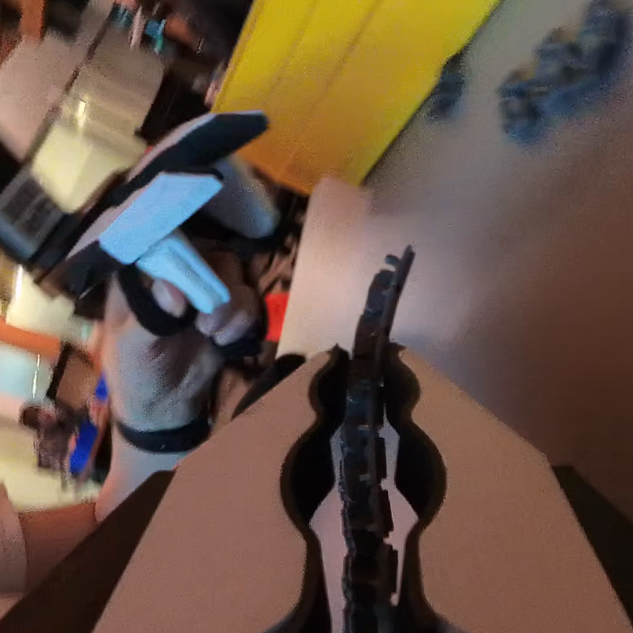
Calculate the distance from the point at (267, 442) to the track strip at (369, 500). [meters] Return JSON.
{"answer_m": 0.033}
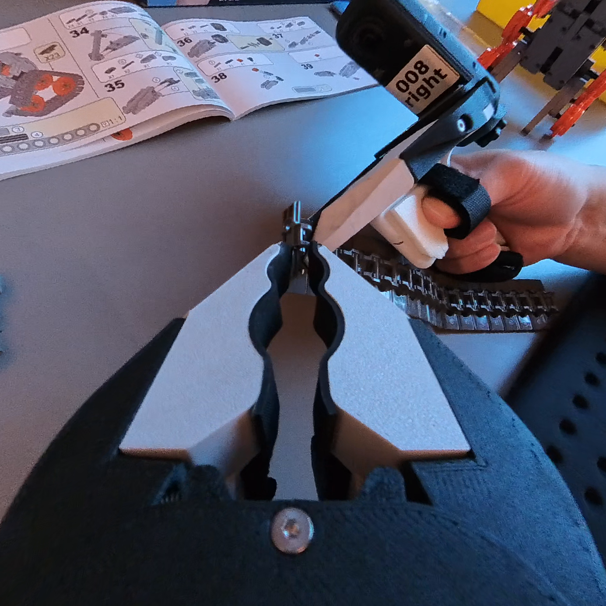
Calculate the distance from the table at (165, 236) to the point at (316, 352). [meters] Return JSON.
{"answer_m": 0.112}
